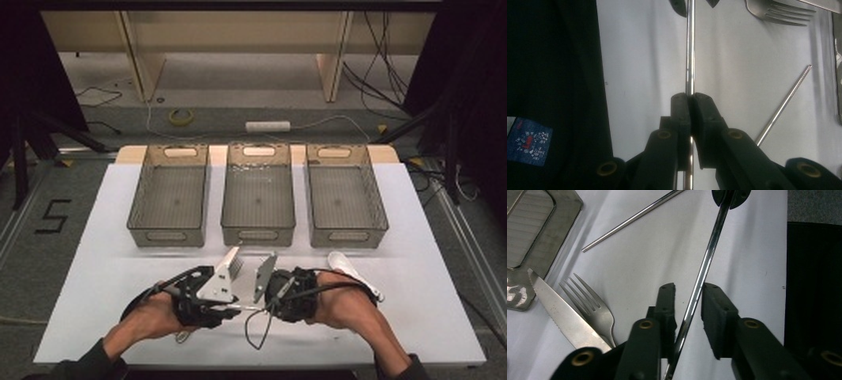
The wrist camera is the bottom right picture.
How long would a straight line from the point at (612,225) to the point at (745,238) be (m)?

0.154

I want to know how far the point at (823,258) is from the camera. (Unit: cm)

22.5

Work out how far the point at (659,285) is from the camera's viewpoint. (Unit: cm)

17.3

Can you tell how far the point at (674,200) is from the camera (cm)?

20.8

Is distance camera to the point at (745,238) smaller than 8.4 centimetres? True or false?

false

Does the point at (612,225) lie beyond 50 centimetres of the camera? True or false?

false

